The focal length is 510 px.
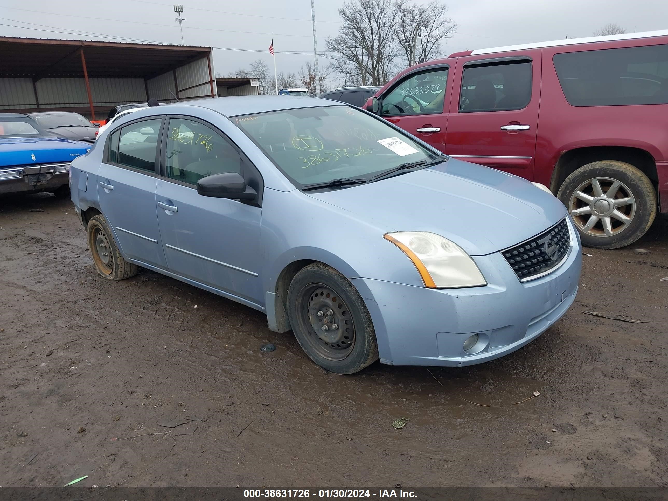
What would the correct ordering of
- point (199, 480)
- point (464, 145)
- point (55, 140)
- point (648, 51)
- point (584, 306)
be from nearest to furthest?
point (199, 480), point (584, 306), point (648, 51), point (464, 145), point (55, 140)

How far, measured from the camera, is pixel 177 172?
378 centimetres

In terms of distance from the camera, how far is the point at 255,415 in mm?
2779

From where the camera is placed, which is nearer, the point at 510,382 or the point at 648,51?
the point at 510,382

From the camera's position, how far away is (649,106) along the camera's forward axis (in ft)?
15.0

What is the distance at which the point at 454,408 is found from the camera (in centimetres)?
274

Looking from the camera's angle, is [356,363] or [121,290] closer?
[356,363]

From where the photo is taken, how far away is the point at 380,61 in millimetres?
57562

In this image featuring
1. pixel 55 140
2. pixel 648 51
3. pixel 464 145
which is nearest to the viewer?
pixel 648 51

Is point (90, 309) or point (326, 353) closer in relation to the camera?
point (326, 353)

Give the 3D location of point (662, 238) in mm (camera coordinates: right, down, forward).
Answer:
(3438, -129, 5391)

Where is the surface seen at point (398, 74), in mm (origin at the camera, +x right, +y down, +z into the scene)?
(825, -2255, 6586)

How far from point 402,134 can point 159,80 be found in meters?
34.6

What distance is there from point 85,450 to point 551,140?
15.5ft

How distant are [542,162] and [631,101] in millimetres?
924

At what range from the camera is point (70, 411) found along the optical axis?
290 cm

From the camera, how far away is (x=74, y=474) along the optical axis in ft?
7.89

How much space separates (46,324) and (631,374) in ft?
13.6

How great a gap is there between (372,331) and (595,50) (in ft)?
12.9

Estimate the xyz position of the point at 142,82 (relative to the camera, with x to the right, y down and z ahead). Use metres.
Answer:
(-13.84, -12.12, 37.19)

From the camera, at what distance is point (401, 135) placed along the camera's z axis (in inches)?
165

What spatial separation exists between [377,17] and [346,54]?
19.0 feet

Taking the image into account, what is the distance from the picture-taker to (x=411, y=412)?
2729 mm
